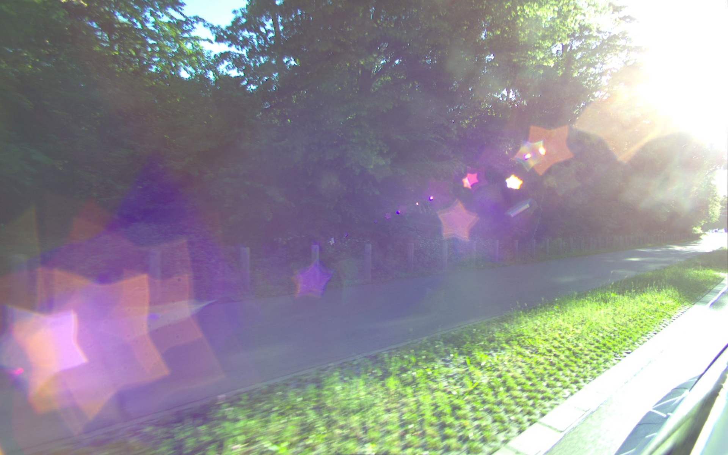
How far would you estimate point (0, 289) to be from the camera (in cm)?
551

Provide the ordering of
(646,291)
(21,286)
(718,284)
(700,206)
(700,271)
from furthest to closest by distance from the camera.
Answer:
1. (700,206)
2. (700,271)
3. (718,284)
4. (646,291)
5. (21,286)

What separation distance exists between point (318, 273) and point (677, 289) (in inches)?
326

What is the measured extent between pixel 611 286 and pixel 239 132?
9.43 meters

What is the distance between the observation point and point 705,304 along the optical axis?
7597 millimetres

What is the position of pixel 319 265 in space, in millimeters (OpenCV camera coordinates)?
(-880, 884, 8253)

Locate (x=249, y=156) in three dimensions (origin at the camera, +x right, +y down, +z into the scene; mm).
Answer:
(-2528, -1494, 8697)

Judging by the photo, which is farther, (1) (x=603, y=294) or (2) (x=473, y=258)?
(2) (x=473, y=258)

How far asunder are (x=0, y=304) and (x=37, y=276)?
2.85ft

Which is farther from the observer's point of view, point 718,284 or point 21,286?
point 718,284

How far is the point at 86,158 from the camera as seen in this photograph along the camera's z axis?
10729mm

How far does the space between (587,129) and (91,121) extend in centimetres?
1966

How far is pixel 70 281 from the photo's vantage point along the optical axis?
623 centimetres

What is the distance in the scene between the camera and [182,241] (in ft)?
25.6

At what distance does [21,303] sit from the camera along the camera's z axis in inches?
195

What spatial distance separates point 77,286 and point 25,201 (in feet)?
22.4

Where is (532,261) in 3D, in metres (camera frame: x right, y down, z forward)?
(6.71, 1.44, 14.57)

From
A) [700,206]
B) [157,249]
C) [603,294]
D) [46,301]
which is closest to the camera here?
[46,301]

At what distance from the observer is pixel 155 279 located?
19.8 ft

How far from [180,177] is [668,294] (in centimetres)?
1131

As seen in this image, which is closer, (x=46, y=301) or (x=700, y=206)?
(x=46, y=301)

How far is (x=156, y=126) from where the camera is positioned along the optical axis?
9449 mm

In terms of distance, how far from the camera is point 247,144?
25.0ft
